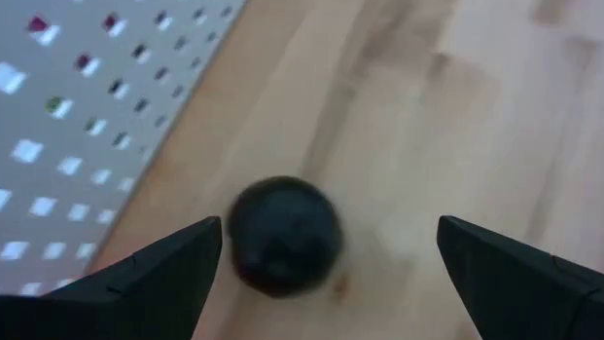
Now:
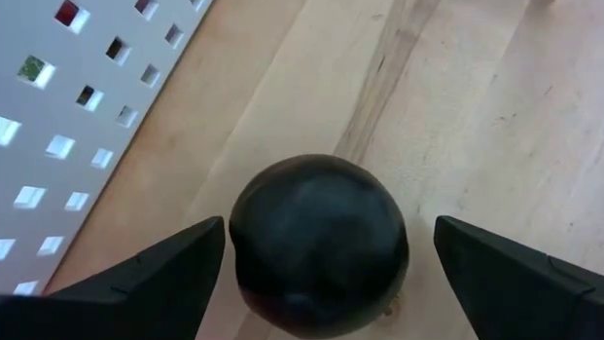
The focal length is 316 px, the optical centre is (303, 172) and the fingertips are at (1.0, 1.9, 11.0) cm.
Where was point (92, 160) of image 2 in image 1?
[118, 186]
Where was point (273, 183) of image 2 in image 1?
[250, 198]
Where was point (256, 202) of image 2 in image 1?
[238, 211]
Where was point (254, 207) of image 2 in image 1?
[237, 215]
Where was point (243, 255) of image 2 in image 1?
[235, 244]
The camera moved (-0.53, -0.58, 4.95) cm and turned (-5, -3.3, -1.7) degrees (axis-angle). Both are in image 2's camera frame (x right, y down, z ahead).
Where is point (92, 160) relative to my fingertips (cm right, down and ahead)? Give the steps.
In image 1: (118, 186)
Lens distortion: small
Corrected for the turn = (118, 186) rotated by (5, 3.3, 1.7) degrees = (142, 153)
Disparity in x = 142 − 92 = 50 px
Pixels from centre = 142 − 303 = -161 px
Depth = (focal length × move right − pixels from centre × move ahead) ÷ disparity = (316 × (-0.53) − (-161) × 4.95) ÷ 50 = (-167.48 − (-796.95)) ÷ 50 = 629.47 ÷ 50 = 12.6 cm
Right of the camera = (x − centre x) × depth ÷ focal length = (92 − 303) × 12.6 ÷ 316 = -8.4 cm
Down from the camera = (y − centre y) × depth ÷ focal length = (160 − 172) × 12.6 ÷ 316 = -0.5 cm
From the fingertips = (right, down, depth) − fingertips = (-8.4, -0.5, 12.6) − (1.0, 1.9, 11.0) = (-9.4, -2.4, 1.6) cm
Is that point where the fingertips would close? no
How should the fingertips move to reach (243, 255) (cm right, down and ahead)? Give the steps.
In image 1: (235, 244)
Lens distortion: small
Corrected for the turn = (235, 244) rotated by (5, 3.3, 1.7) degrees = (253, 213)
Disparity in y = 213 − 255 = -42 px
Pixels from centre = 213 − 172 = 41 px
Depth = (focal length × move down − pixels from centre × move ahead) ÷ disparity = (316 × (-0.58) − 41 × 4.95) ÷ (-42) = (-183.28 − 202.95) ÷ (-42) = -386.23 ÷ (-42) = 9.2 cm
Right of the camera = (x − centre x) × depth ÷ focal length = (243 − 303) × 9.2 ÷ 316 = -1.7 cm
Down from the camera = (y − centre y) × depth ÷ focal length = (255 − 172) × 9.2 ÷ 316 = 2.4 cm
From the fingertips = (right, down, depth) − fingertips = (-1.7, 2.4, 9.2) − (1.0, 1.9, 11.0) = (-2.7, 0.5, -1.8) cm
Is that point where the fingertips would close? maybe
